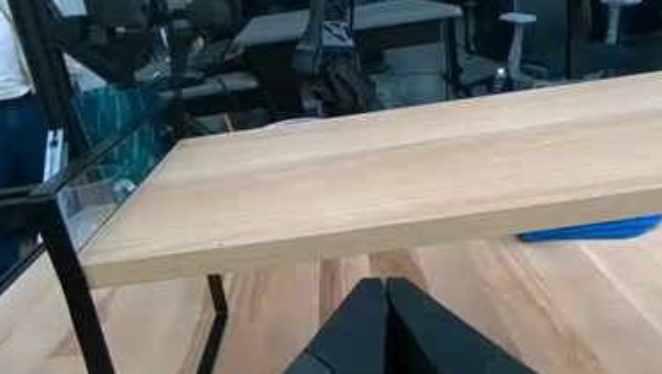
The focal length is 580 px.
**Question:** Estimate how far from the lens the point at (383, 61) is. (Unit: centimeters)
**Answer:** 126.4 centimeters

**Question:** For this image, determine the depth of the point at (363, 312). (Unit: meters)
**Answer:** 0.086 meters

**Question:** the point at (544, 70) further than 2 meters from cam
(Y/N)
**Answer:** Y

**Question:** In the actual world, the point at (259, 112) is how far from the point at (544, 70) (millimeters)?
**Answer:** 2755 millimeters

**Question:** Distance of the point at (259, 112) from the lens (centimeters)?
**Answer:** 128.0 centimeters

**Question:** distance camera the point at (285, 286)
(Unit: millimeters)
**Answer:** 506 millimeters

